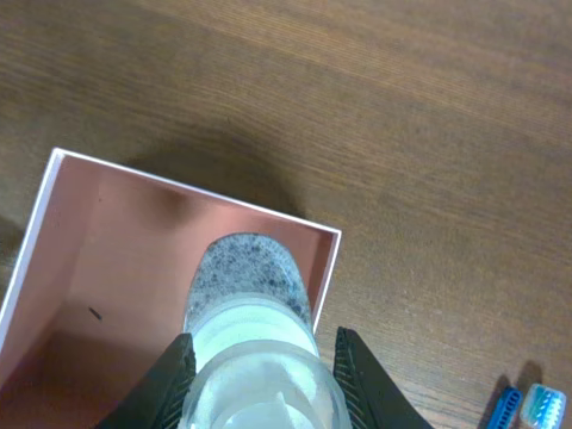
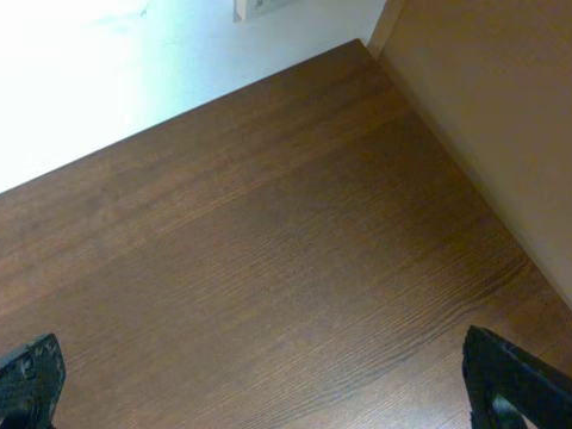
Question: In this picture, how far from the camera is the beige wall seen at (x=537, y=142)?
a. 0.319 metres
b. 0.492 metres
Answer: b

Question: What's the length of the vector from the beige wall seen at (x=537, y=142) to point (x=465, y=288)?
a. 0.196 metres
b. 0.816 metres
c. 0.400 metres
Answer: a

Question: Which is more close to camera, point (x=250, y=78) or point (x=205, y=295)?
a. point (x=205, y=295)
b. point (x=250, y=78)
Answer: a

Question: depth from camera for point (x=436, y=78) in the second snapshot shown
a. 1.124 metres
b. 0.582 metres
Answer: b

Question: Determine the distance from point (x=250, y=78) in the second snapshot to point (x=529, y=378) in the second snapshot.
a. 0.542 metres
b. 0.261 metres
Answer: a

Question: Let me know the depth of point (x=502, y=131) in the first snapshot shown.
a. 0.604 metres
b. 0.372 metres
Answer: b

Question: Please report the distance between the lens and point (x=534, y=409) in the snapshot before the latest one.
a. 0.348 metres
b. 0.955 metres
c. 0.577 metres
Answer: a

